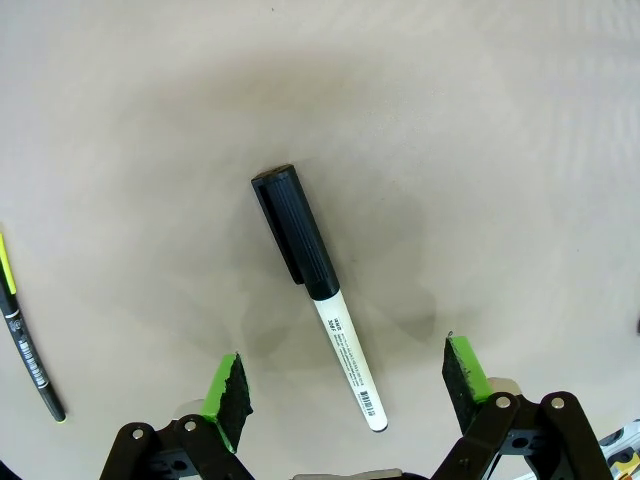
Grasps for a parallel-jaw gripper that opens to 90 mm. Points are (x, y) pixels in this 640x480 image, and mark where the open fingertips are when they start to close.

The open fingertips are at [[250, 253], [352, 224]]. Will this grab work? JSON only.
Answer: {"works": true}

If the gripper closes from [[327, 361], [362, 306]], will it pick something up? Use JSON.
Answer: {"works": false, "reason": "slips"}

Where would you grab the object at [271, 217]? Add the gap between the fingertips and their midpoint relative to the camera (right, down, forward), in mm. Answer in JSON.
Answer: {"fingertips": [[303, 339], [379, 315]], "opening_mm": 33, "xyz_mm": [9, 36, 149]}

